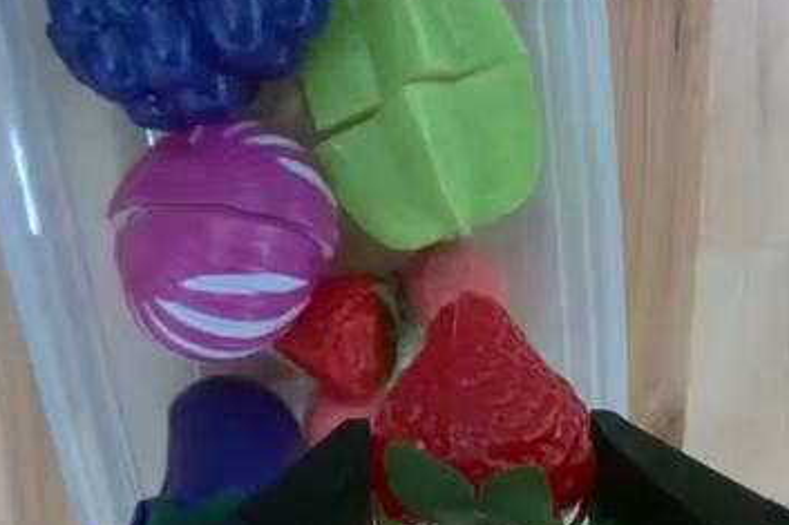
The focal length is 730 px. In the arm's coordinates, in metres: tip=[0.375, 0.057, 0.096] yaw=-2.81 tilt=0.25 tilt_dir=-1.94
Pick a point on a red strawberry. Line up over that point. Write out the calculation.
Red strawberry: pixel (340, 345)
Where the gripper would land: (476, 448)
Error right in the image ≈ -0.016 m
Error up in the image ≈ 0.003 m
Image right, in the arm's axes = (cos(yaw), sin(yaw)) = (cos(-2.81), sin(-2.81)) = (-0.946, -0.326)
Image up, in the arm's axes = (-sin(yaw), cos(yaw)) = (0.326, -0.946)
Move = error right × image right + error up × image up = -0.016 × (-0.946, -0.326) + 0.003 × (0.326, -0.946) = (0.016, 0.002) m
New position = tip + move = (0.375, 0.057) + (0.016, 0.002) = (0.391, 0.059) m
Distance to move = √(0.016² + 0.002²) = 0.016 m
Already lined up (within 0.02 m)? 0.016 < 0.02, so yes
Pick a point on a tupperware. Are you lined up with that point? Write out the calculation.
Tupperware: pixel (548, 237)
Where the gripper would land: (476, 448)
Error right in the image ≈ 0.037 m
Error up in the image ≈ 0.027 m
Image right, in the arm's axes = (cos(yaw), sin(yaw)) = (cos(-2.81), sin(-2.81)) = (-0.946, -0.326)
Image up, in the arm's axes = (-sin(yaw), cos(yaw)) = (0.326, -0.946)
Move = error right × image right + error up × image up = 0.037 × (-0.946, -0.326) + 0.027 × (0.326, -0.946) = (-0.026, -0.038) m
New position = tip + move = (0.375, 0.057) + (-0.026, -0.038) = (0.349, 0.019) m
Distance to move = √((-0.026)² + (-0.038)²) = 0.046 m
Lined up (within 0.02 m)? 0.046 ≥ 0.02, so no
